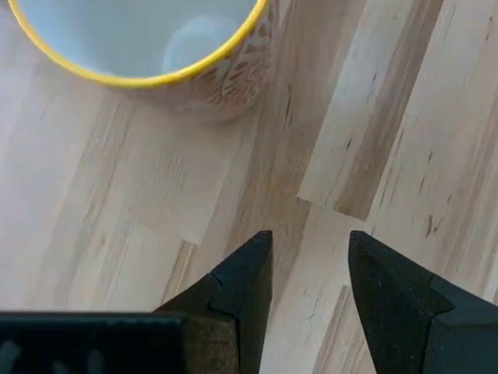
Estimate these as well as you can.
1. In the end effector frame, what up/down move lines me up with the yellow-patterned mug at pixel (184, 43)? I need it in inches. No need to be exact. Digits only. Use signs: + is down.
-3
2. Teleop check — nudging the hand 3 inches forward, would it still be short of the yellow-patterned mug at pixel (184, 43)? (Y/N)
Y
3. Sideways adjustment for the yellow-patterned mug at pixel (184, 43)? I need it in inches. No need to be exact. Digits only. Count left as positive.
3
